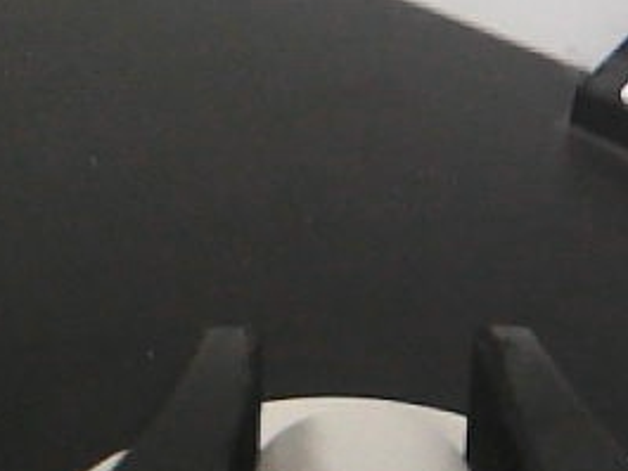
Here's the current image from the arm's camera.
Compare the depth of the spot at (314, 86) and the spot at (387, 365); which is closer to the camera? The spot at (387, 365)
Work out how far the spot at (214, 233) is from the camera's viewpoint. 52.4 centimeters
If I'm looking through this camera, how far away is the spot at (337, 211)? 55.1 centimeters
